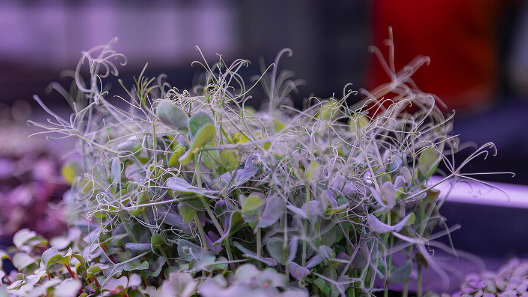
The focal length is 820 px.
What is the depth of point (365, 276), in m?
0.39
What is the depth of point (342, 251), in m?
0.39
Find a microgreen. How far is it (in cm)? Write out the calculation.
Location: (265, 182)
Edge pixels: (34, 122), (440, 218)
Size in pixels = √((440 - 34)² + (218 - 122)²) = 417 px
True size ≈ 19.9 cm
Depth = focal length × true size / size in pixels = 820 × 19.9 / 417 = 39.1 cm
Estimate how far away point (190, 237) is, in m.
0.38
